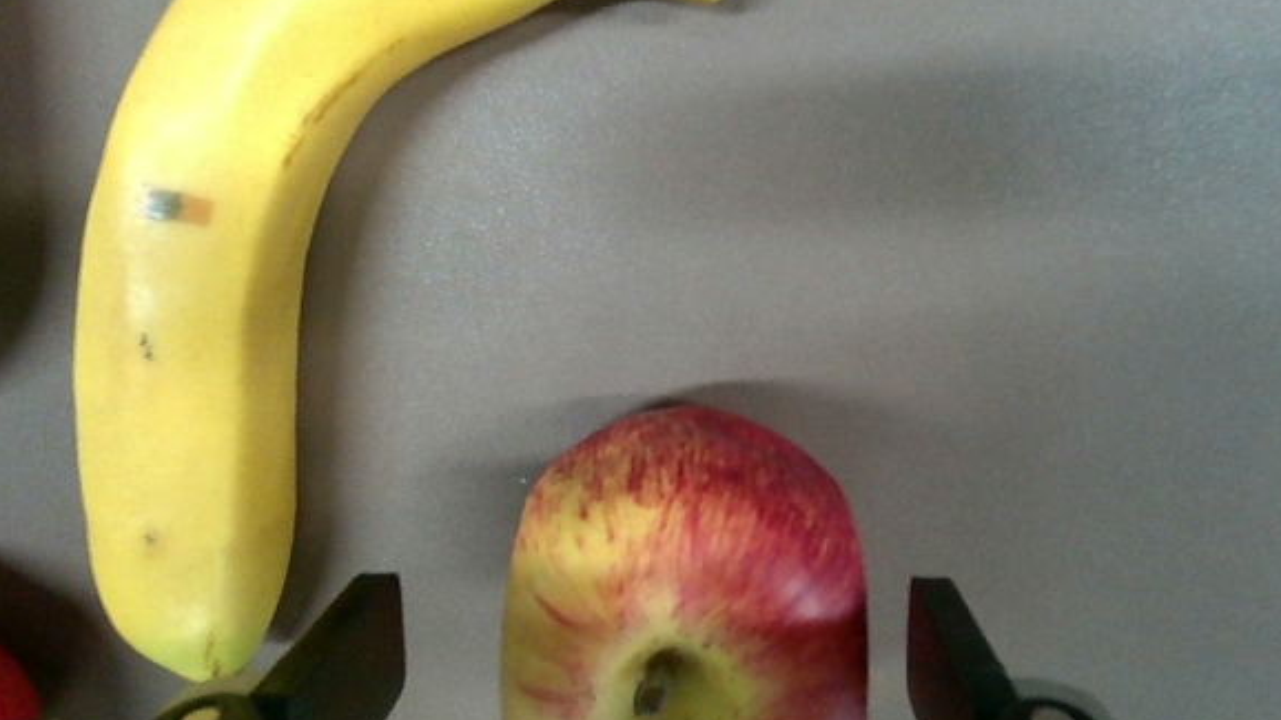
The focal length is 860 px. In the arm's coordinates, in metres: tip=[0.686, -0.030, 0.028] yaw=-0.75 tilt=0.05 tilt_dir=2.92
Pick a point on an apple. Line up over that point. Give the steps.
Apple: at (685, 628)
Spot straight below the gripper: (655, 624)
Error right in the picture ≈ 0.008 m
Error up in the picture ≈ 0.016 m
Picture right, in the arm's axes = (cos(yaw), sin(yaw)) = (cos(-0.75), sin(-0.75)) = (0.732, -0.682)
Picture up, in the arm's axes = (-sin(yaw), cos(yaw)) = (0.682, 0.732)
Move = error right × picture right + error up × picture up = 0.008 × (0.732, -0.682) + 0.016 × (0.682, 0.732) = (0.017, 0.006) m
Target = tip + move = (0.686, -0.030) + (0.017, 0.006) = (0.703, -0.024) m
Distance to move = √(0.017² + 0.006²) = 0.018 m
Lined up already (within 0.02 m)? 0.018 < 0.02, so yes
